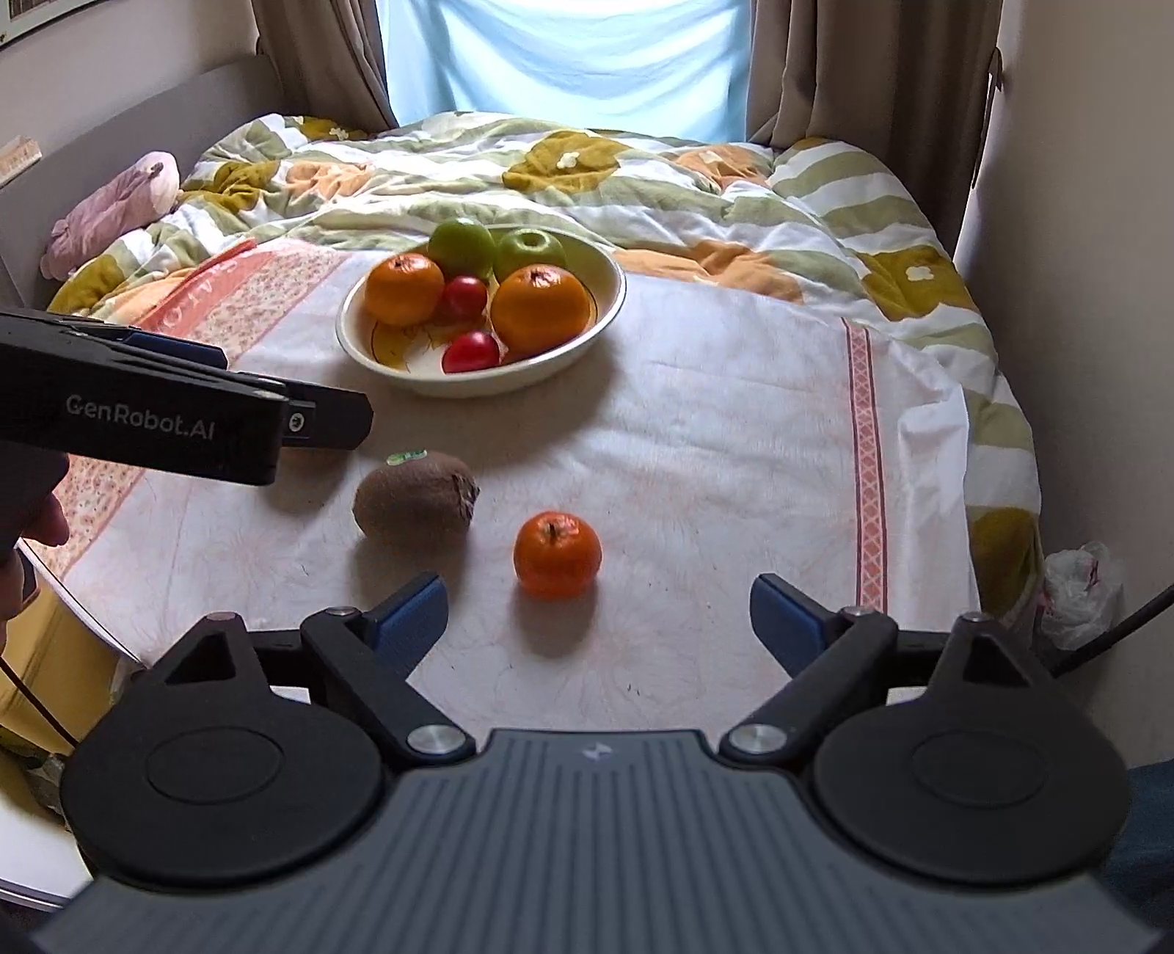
In the camera's frame, what displacement brings the white cloth near (703, 439) to where the small orange near (556, 548) is? Give left/right, up/down and forward/back.

Left 0.078 m, then down 0.048 m, then back 0.081 m.

Based on the image, is the small orange near (556, 548) more than 0.023 m across? Yes or no?

Yes.

